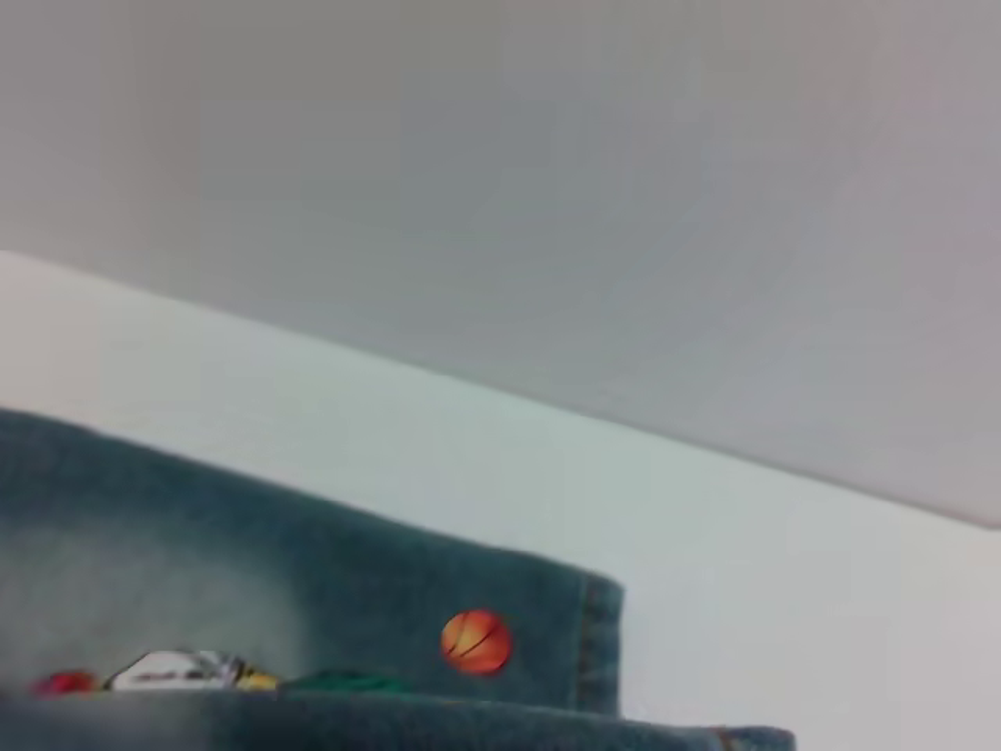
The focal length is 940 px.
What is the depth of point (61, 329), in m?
0.469
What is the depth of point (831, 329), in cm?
43.3
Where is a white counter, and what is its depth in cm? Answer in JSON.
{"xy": [749, 517], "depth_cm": 45.9}
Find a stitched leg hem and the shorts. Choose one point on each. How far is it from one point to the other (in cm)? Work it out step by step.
Stitched leg hem: at (598, 643), depth ≈ 37.9 cm
Shorts: at (233, 564), depth ≈ 38.0 cm
Difference across the image ≈ 14.9 cm
Depth difference = 38.0 - 37.9 = 0.1 cm
Total distance = √(difference across the image² + depth difference²) = √(14.9² + 0.1²) = 14.9 cm
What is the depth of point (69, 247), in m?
0.499
